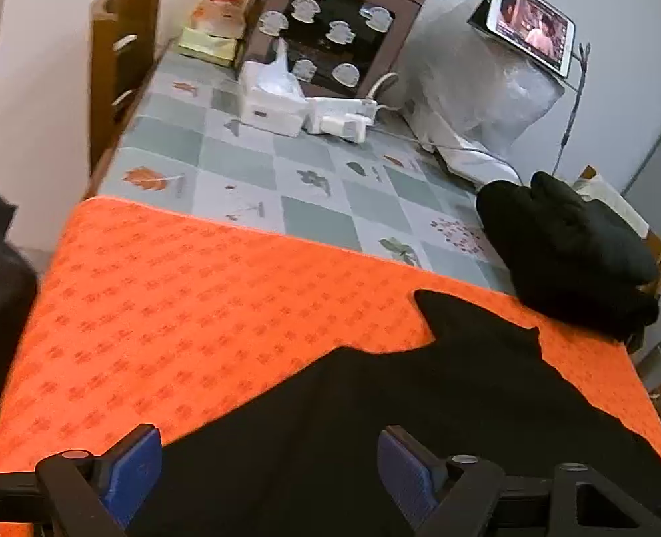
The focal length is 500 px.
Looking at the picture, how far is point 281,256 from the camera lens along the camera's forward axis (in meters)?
0.488

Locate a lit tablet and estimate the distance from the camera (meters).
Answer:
(533, 24), 0.811 meters

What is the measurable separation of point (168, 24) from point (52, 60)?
0.292m

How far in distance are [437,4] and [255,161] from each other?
0.747 meters

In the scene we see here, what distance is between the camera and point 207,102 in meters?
0.739

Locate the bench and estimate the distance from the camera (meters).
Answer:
(280, 182), 0.615 meters

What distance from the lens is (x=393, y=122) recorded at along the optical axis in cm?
108.2

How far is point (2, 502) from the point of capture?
0.238 ft

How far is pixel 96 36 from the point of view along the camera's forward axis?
537 mm

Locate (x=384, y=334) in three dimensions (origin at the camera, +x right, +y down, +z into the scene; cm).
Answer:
(5.1, 6.1, 46.4)

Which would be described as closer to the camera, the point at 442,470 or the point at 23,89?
the point at 442,470

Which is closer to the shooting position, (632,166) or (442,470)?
(442,470)

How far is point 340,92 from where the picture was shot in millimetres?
930

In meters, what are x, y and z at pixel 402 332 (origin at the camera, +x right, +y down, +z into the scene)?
(0.070, 0.061, 0.476)

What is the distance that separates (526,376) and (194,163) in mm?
444

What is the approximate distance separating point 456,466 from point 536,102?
34.23 inches

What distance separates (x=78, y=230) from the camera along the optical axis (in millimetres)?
392

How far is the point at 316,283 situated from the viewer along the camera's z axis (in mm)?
478

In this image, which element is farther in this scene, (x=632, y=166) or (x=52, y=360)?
(x=632, y=166)
